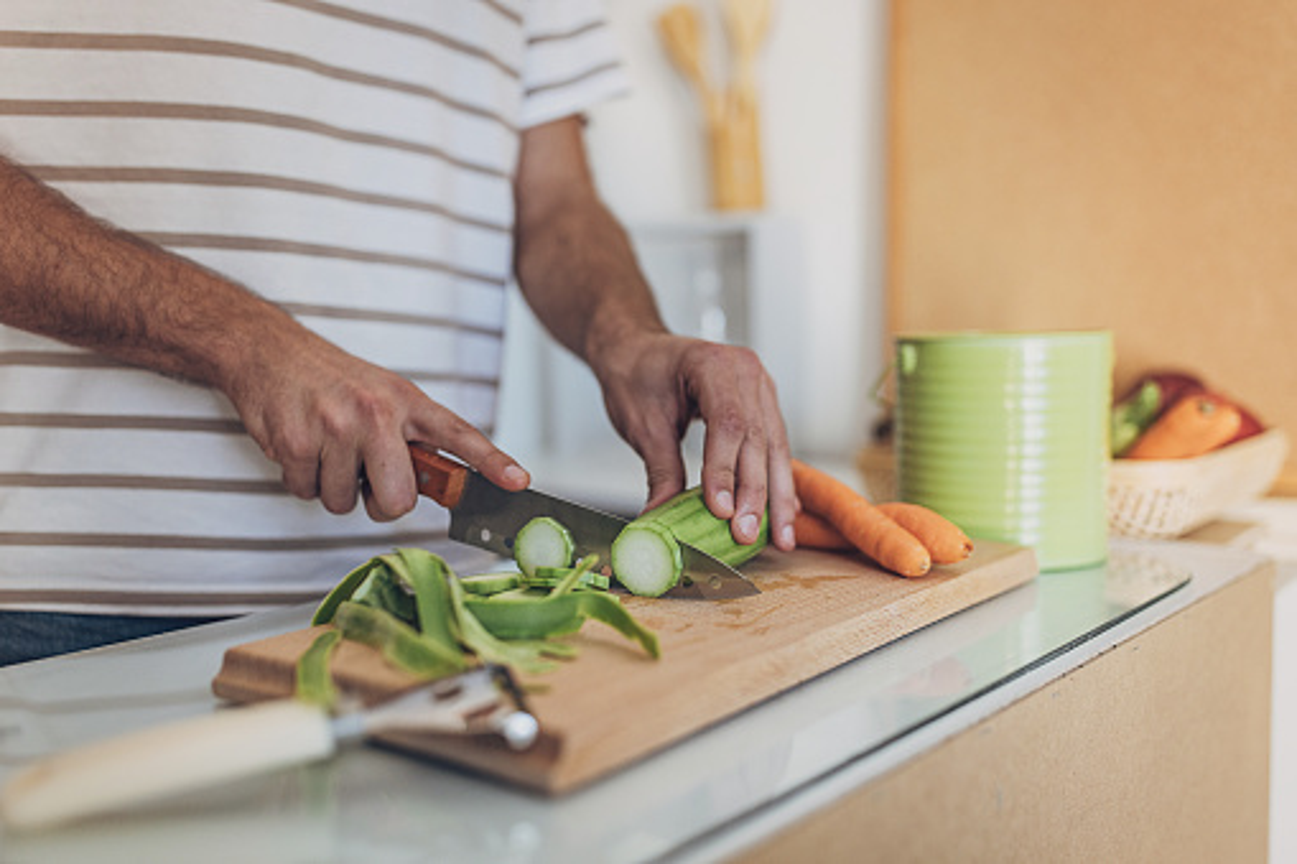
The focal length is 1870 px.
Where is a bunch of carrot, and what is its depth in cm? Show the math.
Position in the image: (872, 526)
Edge pixels: (798, 495), (967, 556)
Span in pixels = √((967 − 798)² + (556 − 495)²) = 180 px
Physical span ≈ 10.6 cm
Depth = focal length × physical span / span in pixels = 1870 × 10.6 / 180 = 110.1 cm
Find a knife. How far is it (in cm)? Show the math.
Position in the image: (582, 523)
Edge pixels: (416, 480), (760, 592)
Span in pixels = √((760 − 416)² + (592 − 480)²) = 362 px
Physical span ≈ 21.1 cm
Depth = focal length × physical span / span in pixels = 1870 × 21.1 / 362 = 109.0 cm
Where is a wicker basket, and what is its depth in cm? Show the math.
Position in the image: (1153, 485)
Edge pixels: (867, 485), (1270, 485)
Span in pixels = 1270 − 867 = 403 px
Physical span ≈ 29.4 cm
Depth = focal length × physical span / span in pixels = 1870 × 29.4 / 403 = 136.4 cm
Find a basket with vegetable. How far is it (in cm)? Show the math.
Position in the image: (1158, 454)
Edge pixels: (857, 465), (1285, 449)
Span in pixels = √((1285 − 857)² + (465 − 449)²) = 428 px
Physical span ≈ 32.0 cm
Depth = focal length × physical span / span in pixels = 1870 × 32.0 / 428 = 139.8 cm
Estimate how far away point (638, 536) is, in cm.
103.7
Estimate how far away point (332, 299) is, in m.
1.315
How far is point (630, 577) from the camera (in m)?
1.037
